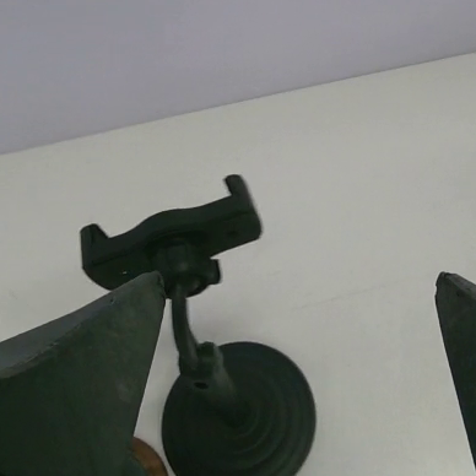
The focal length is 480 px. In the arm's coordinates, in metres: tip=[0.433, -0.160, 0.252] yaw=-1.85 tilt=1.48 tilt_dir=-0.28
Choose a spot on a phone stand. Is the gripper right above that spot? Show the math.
Phone stand: at (238, 417)
Going straight down, the gripper lands at: (313, 433)
Gap right in the image ≈ -0.051 m
Gap up in the image ≈ 0.006 m
Image right, in the arm's axes = (cos(yaw), sin(yaw)) = (cos(-1.85), sin(-1.85)) = (-0.276, -0.961)
Image up, in the arm's axes = (-sin(yaw), cos(yaw)) = (0.961, -0.276)
Move = gap right × image right + gap up × image up = -0.051 × (-0.276, -0.961) + 0.006 × (0.961, -0.276) = (0.020, 0.047) m
New position = tip + move = (0.433, -0.160) + (0.020, 0.047) = (0.453, -0.113) m
Distance to move = √(0.020² + 0.047²) = 0.051 m
Lined up (within 0.02 m)? 0.051 ≥ 0.02, so no
